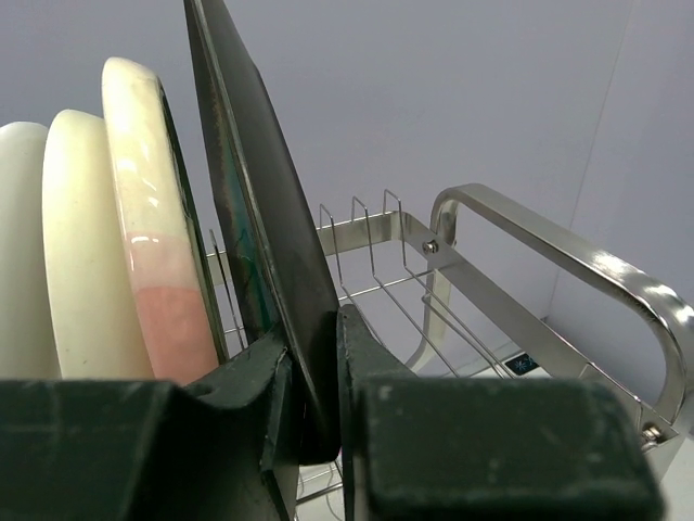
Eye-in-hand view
Q1. Camera view: the cream plate @ (163, 243) left or right of the gripper?
A1. left

Q2. For the rack @ (670, 415), what's the left/right correction for the gripper?
A2. 14.9cm right

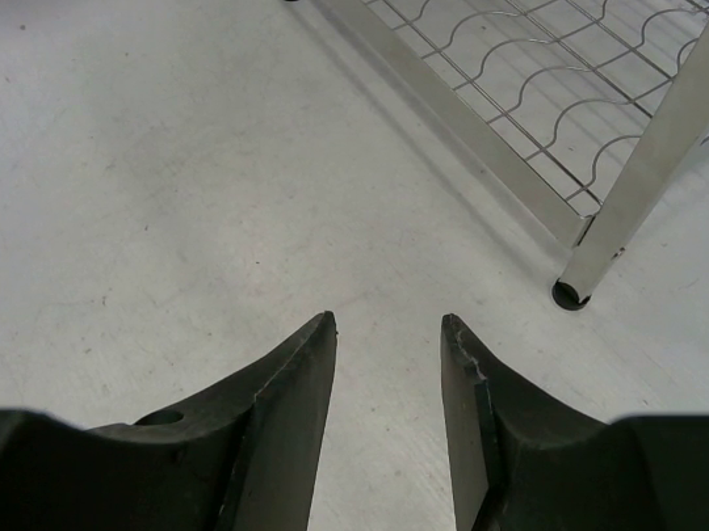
Q3. Camera view: the rack @ (549, 53) left or right of the gripper?
A3. right

